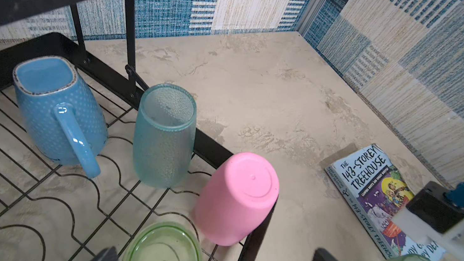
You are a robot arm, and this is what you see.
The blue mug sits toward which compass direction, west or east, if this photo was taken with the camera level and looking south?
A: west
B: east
B
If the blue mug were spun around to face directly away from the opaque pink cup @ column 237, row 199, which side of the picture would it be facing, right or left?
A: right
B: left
B
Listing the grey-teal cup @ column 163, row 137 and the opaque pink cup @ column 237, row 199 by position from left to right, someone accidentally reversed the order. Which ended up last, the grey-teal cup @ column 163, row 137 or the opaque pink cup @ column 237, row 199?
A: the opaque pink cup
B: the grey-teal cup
B
